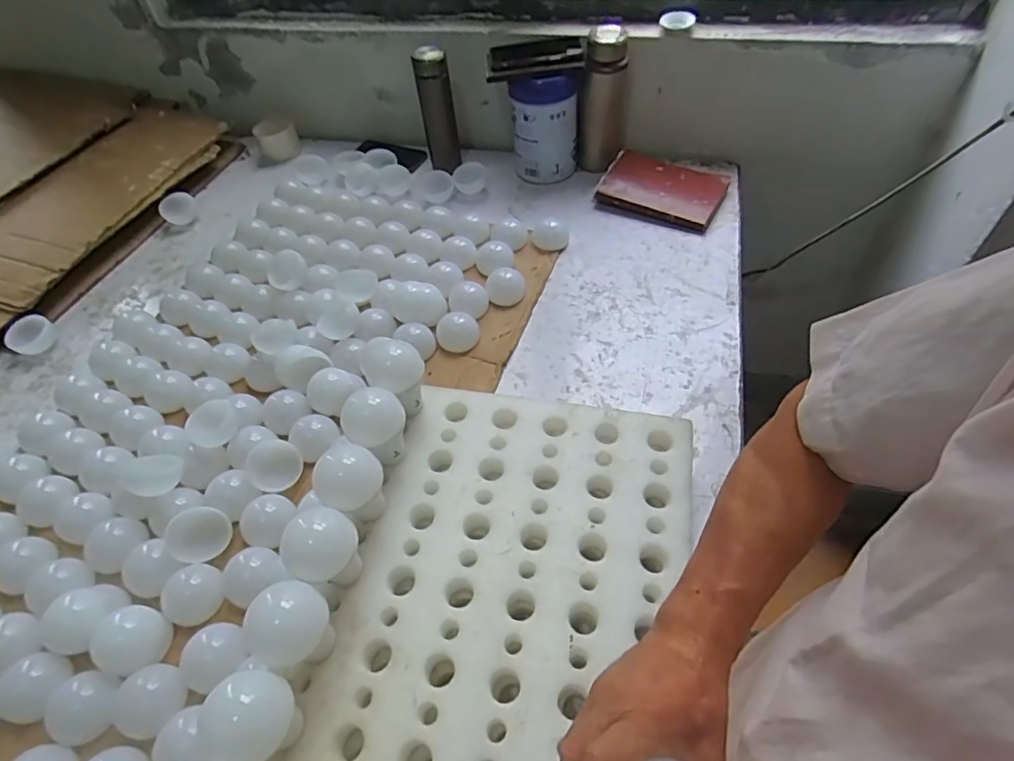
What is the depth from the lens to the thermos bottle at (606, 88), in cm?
102.6
